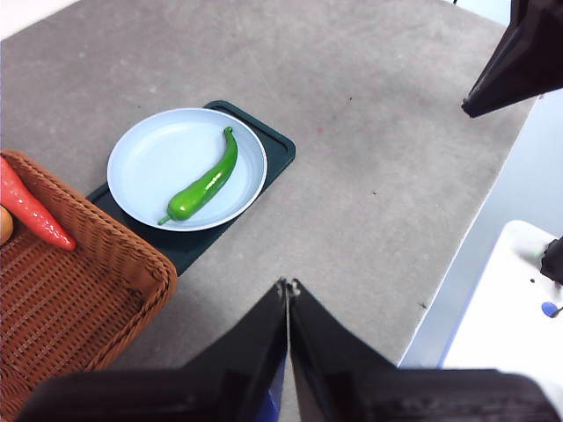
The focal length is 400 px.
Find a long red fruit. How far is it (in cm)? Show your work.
Position in the image: (31, 212)
Endpoints: (18, 218), (38, 200)
Size in the image = √((38 - 18)² + (218 - 200)²) = 27 px
True size ≈ 2.8 cm
Depth = focal length × true size / size in the image = 400 × 2.8 / 27 = 41.5 cm
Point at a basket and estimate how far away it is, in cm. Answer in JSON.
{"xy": [80, 300], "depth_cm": 43.0}
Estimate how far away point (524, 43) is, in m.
0.198
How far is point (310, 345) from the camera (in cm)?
8.7
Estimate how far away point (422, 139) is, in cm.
60.7
